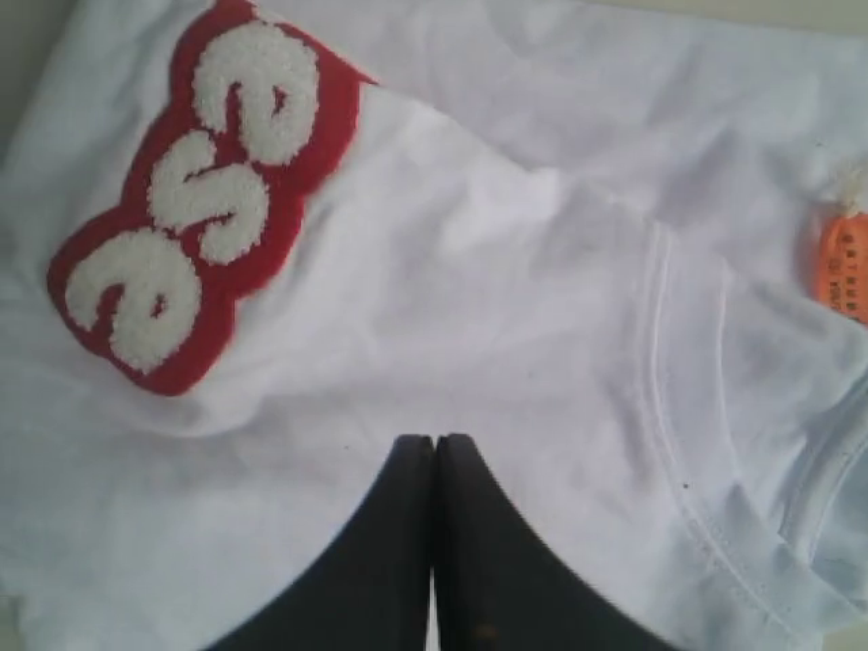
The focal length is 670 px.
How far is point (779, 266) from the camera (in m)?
0.221
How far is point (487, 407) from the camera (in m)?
0.237
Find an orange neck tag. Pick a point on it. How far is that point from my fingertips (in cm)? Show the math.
Where the fingertips would meet: pixel (428, 479), depth: about 12.0 cm
Orange neck tag: pixel (842, 265), depth: about 21.6 cm
Forward = object depth - fingertip depth = 21.6 - 12.0 = 9.6 cm
Right of the fingertips: about 13.2 cm
Down from the fingertips: about -4.4 cm
Straight-line distance = sqrt(forward^2 + right^2 + down^2) = sqrt(9.6^2 + 13.2^2 + (-4.4)^2) = 16.9 cm
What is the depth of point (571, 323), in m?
0.233
